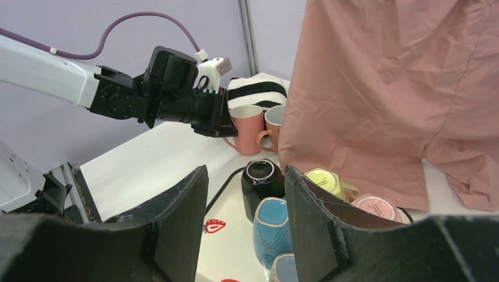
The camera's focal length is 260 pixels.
From this vantage point, how far off is the pink cup at (250, 129)?
[A] 110.1cm
[B] 28.6cm
[C] 56.1cm
Answer:
[C]
How far should I advance the hand so its fingertips are level with the blue mug at (270, 221)?
[A] 5.5cm
[B] 3.9cm
Answer:
[A]
right shift needed to reach the blue mug at (270, 221)?
[A] Yes
[B] No
Answer:
[A]
Question for the scene: gripper goes 60cm ahead in its facing direction — is the handle at (267, 132) still beyond it?
[A] No
[B] Yes
Answer:
[A]
Compared with the jaws, is the handle at (267, 132) on the left or the right?
[A] left
[B] right
Answer:
[B]
